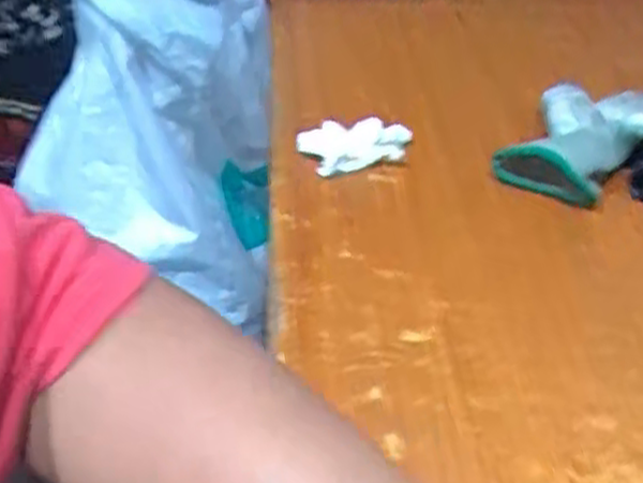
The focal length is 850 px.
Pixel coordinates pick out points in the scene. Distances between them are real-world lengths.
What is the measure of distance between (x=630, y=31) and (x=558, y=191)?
318 millimetres

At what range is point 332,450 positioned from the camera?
25.3 centimetres

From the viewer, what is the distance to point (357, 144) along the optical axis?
58.2cm

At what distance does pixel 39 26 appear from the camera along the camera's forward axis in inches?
41.73

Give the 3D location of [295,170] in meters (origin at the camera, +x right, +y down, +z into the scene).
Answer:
(-0.018, -0.049, 0.590)

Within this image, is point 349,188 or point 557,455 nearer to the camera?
point 557,455

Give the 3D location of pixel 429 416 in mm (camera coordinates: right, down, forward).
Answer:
(49, 80, 388)

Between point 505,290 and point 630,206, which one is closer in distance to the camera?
point 505,290

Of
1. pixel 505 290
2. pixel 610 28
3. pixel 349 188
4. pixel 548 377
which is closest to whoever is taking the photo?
pixel 548 377

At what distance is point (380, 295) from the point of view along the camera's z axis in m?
0.453

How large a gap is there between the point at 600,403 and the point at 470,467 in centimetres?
7.6

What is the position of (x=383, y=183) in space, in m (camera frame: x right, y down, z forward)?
(0.040, -0.038, 0.556)

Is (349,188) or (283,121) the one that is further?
(283,121)

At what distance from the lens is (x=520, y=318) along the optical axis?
0.452 metres

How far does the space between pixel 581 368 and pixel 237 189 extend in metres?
0.509

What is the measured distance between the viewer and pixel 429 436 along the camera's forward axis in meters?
0.380

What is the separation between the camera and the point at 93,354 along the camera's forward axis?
273 mm

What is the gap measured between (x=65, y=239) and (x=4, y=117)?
0.949 meters

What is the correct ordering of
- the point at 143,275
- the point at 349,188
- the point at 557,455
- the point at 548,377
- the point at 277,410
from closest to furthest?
the point at 277,410 < the point at 143,275 < the point at 557,455 < the point at 548,377 < the point at 349,188

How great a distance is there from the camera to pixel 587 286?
48.0 cm

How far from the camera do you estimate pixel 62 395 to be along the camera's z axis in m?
0.268

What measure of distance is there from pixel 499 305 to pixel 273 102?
0.434 meters

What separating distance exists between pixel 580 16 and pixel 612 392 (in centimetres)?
45.7
